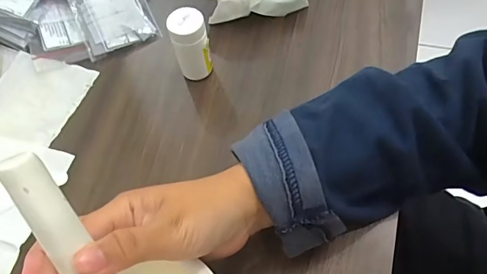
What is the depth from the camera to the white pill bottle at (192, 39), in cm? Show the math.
Edges: (181, 7), (201, 80)
True size parallel to the image plane ≈ 6.3 cm
Size in pixels = √((201 − 181)² + (80 − 7)²) = 76 px
Focal length ≈ 410 px
Depth = focal length × true size ÷ size in pixels = 410 × 6.3 ÷ 76 = 34.0 cm
